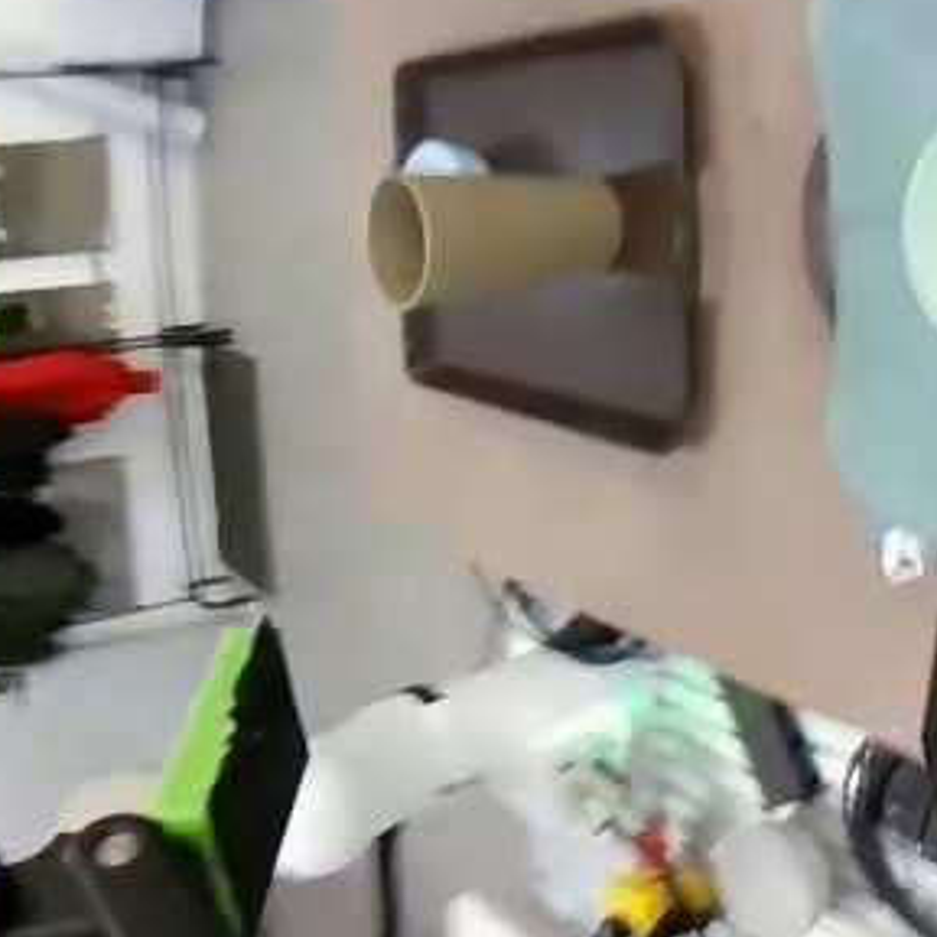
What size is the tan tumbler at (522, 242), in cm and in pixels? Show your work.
True size ≈ 16.8 cm
Opposite edges: (369, 242), (619, 242)
Size in pixels = 619 − 369 = 250 px
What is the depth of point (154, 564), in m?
4.220
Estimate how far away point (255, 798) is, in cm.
12.0
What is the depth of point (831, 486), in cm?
67.8
